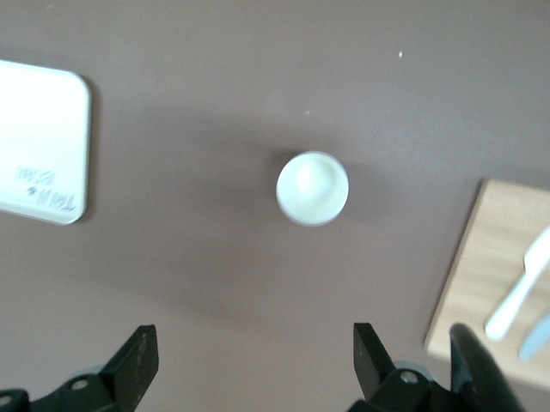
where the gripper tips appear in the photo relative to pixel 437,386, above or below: above
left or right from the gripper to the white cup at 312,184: right
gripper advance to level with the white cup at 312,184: 22 cm
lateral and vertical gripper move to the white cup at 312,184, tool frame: 5 cm right, 6 cm up
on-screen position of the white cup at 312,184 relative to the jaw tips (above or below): above
